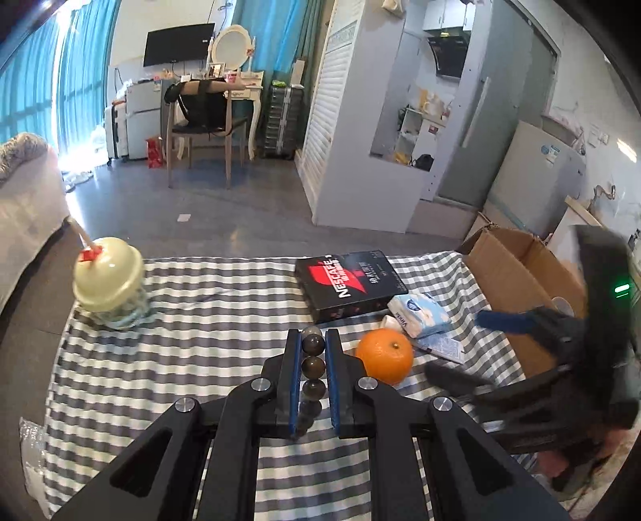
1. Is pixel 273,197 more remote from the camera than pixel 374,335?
yes
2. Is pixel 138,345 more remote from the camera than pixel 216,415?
yes
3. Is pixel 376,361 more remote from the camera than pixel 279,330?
no
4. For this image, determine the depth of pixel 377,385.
7.5 cm
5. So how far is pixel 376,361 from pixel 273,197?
151.9 cm
